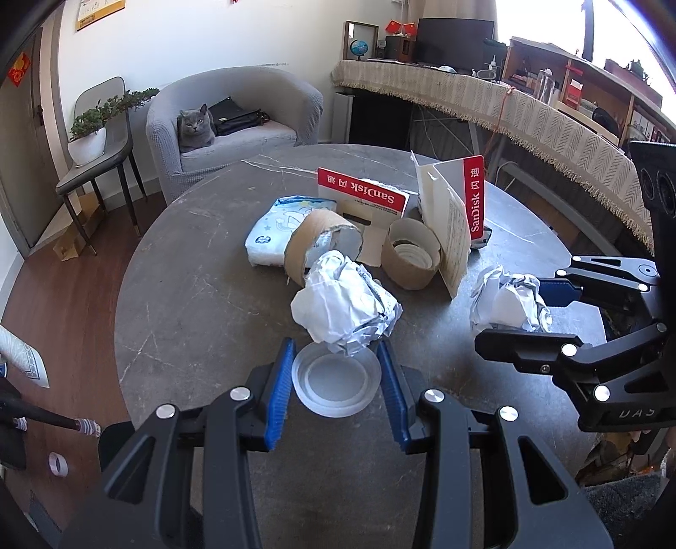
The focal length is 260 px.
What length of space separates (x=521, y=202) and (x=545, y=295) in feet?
3.625

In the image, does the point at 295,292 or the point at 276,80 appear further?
the point at 276,80

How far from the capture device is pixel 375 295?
0.393 ft

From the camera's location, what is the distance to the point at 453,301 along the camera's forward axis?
0.169 meters

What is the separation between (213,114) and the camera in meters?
0.959

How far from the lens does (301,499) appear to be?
0.276ft

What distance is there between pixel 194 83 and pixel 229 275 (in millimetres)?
1352

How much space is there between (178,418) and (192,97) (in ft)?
4.691

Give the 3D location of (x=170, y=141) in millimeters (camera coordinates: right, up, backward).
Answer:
(-578, 486, -679)

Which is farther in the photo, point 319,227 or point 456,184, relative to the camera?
point 456,184

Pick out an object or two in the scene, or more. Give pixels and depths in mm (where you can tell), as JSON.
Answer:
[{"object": "clear lid", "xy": [338, 384]}, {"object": "table", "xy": [178, 304], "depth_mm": 151}]

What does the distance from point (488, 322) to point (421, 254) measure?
0.089m

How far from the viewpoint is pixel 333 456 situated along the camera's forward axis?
0.101 metres

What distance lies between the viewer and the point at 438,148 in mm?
1363

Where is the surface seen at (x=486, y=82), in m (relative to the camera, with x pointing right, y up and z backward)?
(0.513, 0.675, -0.575)

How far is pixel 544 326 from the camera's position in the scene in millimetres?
97

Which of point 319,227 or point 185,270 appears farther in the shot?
point 185,270

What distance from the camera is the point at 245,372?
12.6 centimetres
